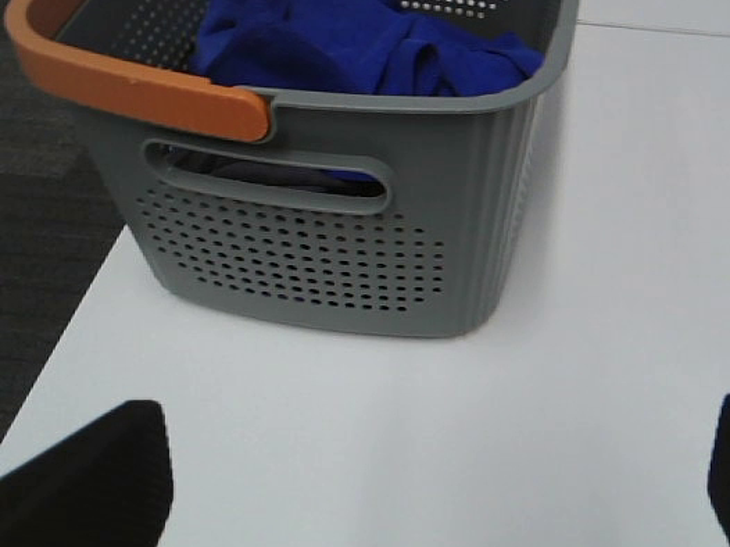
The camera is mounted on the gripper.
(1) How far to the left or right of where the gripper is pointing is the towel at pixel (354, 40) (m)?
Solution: 0.055 m left
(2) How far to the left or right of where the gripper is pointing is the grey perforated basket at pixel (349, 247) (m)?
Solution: 0.045 m left
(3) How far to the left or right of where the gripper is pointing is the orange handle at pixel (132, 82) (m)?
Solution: 0.125 m left
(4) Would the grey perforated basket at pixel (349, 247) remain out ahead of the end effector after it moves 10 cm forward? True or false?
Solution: true
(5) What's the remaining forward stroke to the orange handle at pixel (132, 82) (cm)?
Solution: about 19.5 cm
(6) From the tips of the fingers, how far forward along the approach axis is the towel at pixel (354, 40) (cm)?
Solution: about 40.6 cm
